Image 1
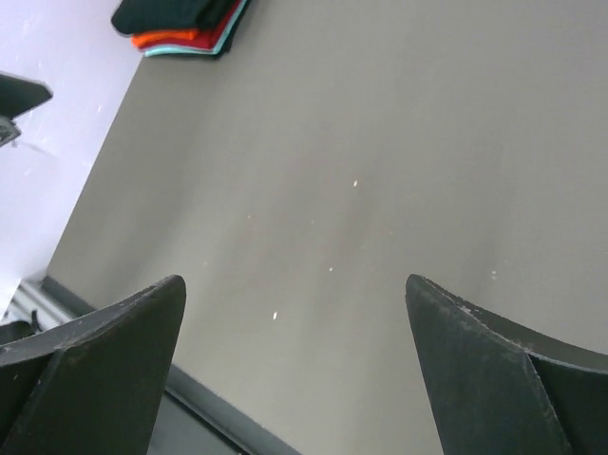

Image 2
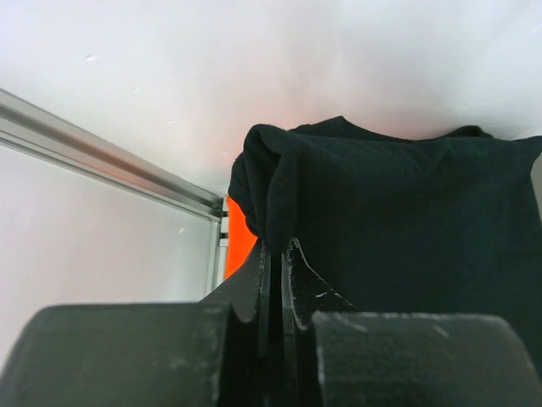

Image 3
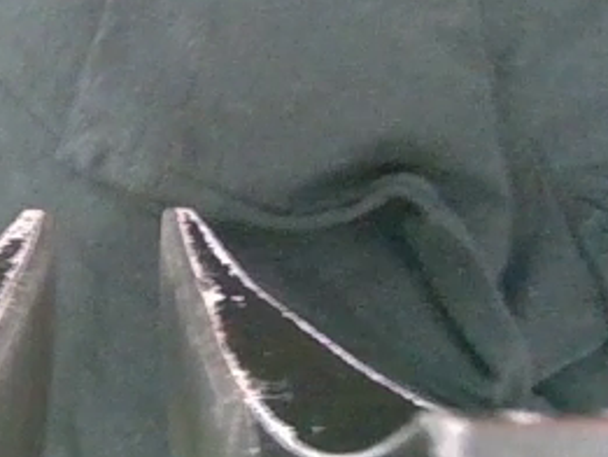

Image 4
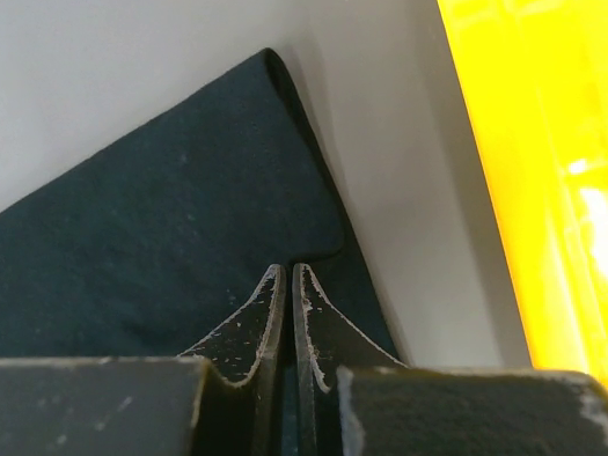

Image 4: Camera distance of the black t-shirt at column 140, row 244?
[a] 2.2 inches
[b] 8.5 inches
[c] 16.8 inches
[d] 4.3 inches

b

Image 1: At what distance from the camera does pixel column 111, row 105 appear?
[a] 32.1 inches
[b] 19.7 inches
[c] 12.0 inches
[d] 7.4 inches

a

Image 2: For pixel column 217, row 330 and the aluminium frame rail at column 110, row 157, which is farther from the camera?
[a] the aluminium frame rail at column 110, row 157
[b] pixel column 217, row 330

a

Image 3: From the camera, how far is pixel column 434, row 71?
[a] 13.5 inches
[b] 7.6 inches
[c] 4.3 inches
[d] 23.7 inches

b

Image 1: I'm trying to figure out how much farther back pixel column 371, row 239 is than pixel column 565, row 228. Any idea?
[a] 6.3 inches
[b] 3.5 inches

b

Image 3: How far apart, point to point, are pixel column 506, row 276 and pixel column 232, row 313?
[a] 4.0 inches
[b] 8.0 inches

a

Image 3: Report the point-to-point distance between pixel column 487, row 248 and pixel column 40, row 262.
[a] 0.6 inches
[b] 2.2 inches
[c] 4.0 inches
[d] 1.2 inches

c

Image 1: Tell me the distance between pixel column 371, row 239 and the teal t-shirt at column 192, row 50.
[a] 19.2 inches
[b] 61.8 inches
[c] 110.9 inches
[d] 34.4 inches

a

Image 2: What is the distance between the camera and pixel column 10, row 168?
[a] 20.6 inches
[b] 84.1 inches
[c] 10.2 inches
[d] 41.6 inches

c

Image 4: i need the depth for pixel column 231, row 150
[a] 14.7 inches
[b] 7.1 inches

b

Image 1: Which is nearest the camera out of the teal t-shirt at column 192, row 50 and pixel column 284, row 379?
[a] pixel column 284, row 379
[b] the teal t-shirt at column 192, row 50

a

